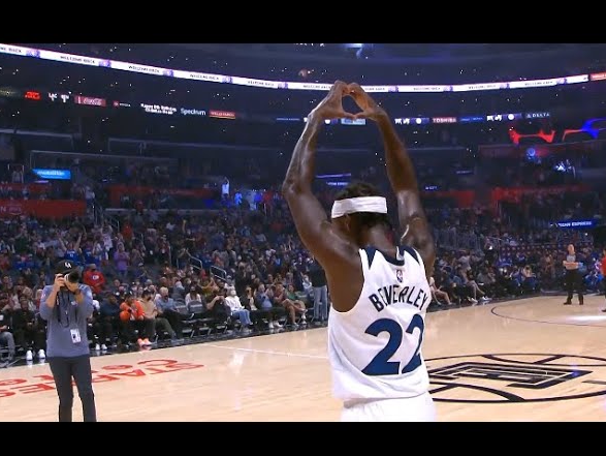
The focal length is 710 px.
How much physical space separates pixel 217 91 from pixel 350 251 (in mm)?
26663

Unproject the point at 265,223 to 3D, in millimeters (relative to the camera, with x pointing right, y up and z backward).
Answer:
(-1195, 132, -22874)

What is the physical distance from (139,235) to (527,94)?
21.1m

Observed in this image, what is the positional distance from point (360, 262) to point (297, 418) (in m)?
4.56

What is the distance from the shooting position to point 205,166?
2771 centimetres

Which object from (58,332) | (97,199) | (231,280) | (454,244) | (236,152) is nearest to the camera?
(58,332)

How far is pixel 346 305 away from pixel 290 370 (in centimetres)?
704

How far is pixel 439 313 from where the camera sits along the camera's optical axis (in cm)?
1567

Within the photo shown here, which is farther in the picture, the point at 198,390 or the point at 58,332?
the point at 198,390

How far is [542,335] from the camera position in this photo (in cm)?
1149

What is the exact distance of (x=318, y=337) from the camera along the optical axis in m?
12.2

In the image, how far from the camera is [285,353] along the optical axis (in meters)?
10.6

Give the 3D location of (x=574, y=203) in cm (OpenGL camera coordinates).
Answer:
(1080, 99, -2834)

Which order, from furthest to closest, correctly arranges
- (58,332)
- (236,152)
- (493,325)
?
1. (236,152)
2. (493,325)
3. (58,332)

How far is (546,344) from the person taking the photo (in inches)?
411

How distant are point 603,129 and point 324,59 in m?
12.4

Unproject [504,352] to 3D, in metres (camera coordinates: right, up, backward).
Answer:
(2.80, -1.72, -9.89)

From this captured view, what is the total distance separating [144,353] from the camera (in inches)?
428

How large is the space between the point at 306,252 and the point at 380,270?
718 inches

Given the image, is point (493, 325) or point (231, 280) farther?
point (231, 280)

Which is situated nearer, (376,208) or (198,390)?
(376,208)

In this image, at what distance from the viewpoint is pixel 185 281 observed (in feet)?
46.4

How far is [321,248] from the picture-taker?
2053 mm
